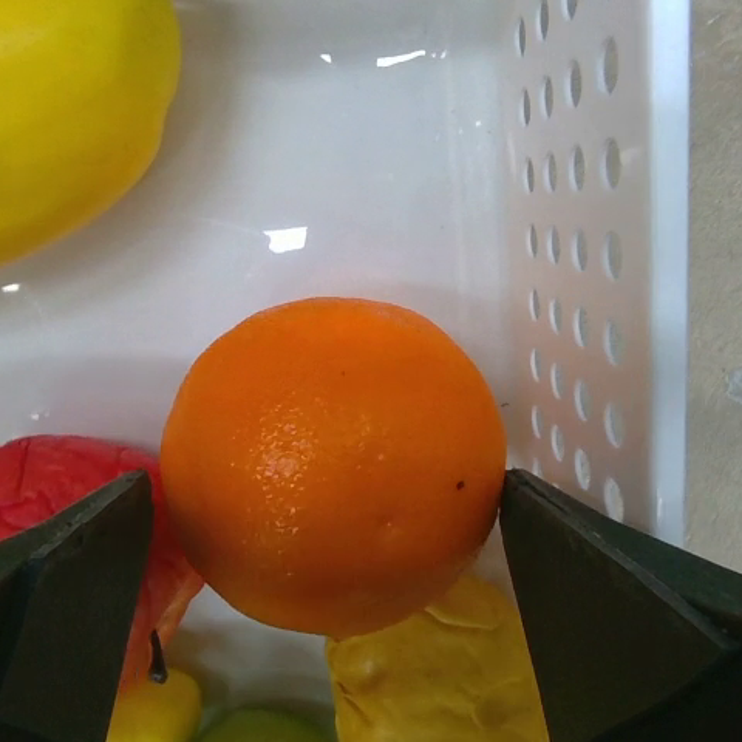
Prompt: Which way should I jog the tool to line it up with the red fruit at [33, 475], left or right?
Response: left

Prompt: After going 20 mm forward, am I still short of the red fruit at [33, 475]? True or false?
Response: False

